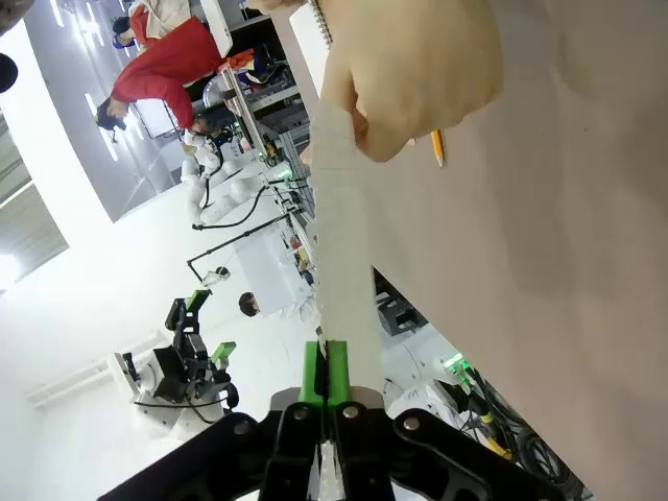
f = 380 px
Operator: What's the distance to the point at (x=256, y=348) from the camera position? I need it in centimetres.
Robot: About 377.4 centimetres.
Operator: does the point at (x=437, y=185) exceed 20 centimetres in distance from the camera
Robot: Yes.
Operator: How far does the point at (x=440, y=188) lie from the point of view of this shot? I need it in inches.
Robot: About 15.0 inches.
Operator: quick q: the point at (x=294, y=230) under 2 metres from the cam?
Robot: No.
